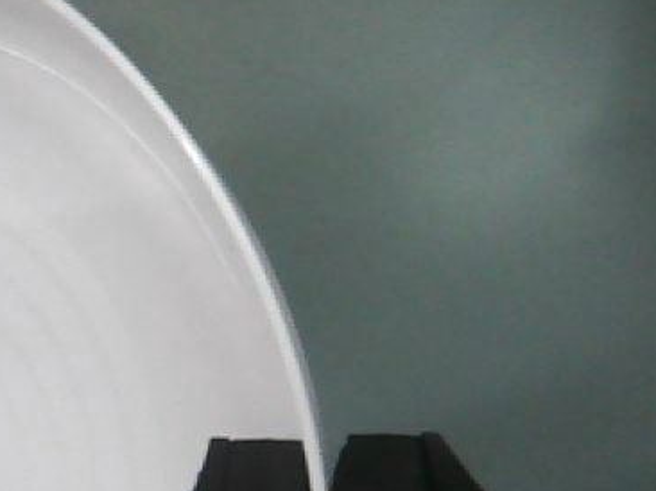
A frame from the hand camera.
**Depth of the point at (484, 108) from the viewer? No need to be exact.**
156 centimetres.

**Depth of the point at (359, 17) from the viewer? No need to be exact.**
175 centimetres.

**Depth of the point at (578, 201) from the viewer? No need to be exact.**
142 centimetres.

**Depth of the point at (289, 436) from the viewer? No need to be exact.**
13 centimetres.

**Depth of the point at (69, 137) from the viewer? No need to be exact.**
14 centimetres.

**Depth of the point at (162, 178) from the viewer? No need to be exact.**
14 centimetres.

